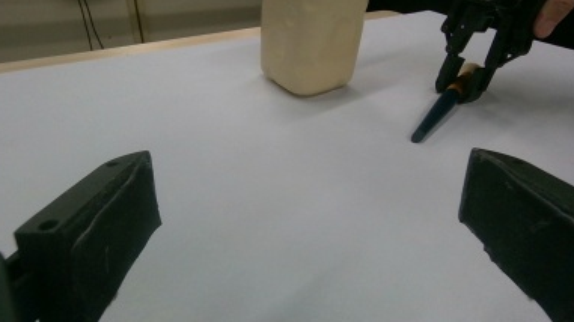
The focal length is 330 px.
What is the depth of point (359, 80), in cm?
37.3
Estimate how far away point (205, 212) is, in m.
0.200
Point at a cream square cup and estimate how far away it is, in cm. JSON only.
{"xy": [312, 23], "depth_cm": 28.1}
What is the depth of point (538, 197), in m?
0.068
